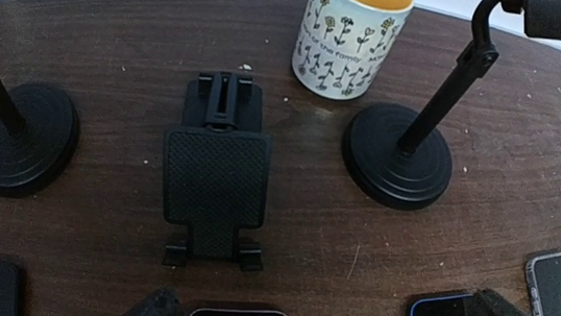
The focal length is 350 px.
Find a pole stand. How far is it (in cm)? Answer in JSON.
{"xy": [19, 163], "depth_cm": 20.9}
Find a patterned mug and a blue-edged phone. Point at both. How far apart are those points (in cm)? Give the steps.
Patterned mug: at (360, 4), depth ≈ 25.7 cm
Blue-edged phone: at (436, 315), depth ≈ 24.5 cm
Gap in the image plane ≈ 25.2 cm
Depth gap = 25.7 - 24.5 = 1.2 cm
Distance = sqrt(gap in the image plane^2 + depth gap^2) = sqrt(25.2^2 + 1.2^2) = 25.2 cm
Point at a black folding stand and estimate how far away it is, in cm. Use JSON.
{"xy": [397, 158], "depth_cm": 31.2}
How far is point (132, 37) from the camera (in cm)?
33.2
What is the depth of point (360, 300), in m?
0.25
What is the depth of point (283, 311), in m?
0.23
